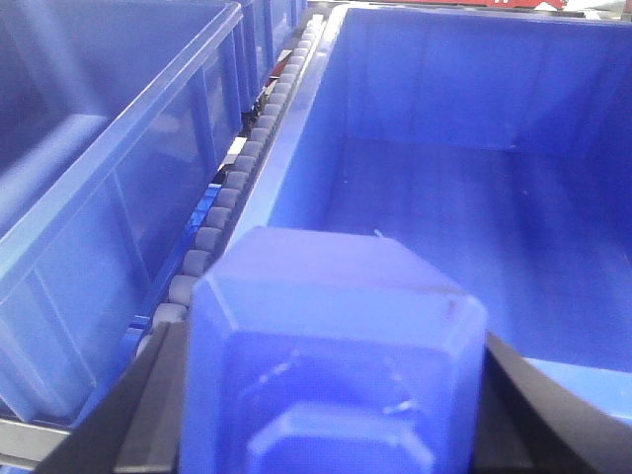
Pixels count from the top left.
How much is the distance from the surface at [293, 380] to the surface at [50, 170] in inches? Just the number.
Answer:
25.6
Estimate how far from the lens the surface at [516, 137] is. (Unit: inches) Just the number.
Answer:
24.8
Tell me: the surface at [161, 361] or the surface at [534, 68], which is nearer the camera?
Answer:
surface at [161, 361]
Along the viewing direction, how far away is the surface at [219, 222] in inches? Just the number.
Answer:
20.9
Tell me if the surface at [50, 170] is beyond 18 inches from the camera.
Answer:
Yes.
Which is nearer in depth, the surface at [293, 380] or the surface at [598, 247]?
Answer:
surface at [293, 380]
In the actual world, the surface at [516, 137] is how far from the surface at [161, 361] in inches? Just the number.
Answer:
24.6
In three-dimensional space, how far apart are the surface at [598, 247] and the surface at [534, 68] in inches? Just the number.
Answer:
8.6
